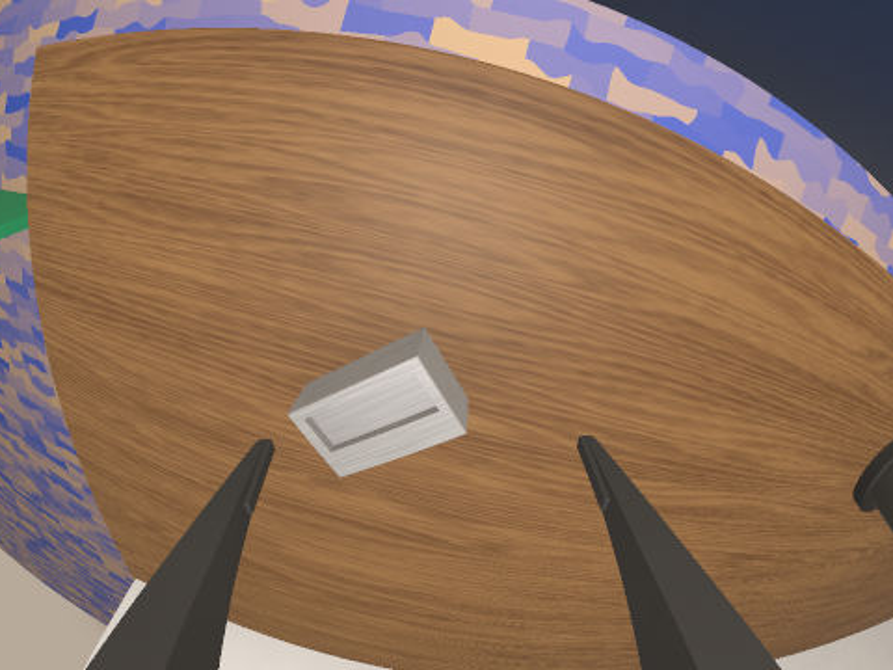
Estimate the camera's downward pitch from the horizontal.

around 64°

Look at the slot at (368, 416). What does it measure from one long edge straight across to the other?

around 3 cm

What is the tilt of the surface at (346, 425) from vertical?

around 90°

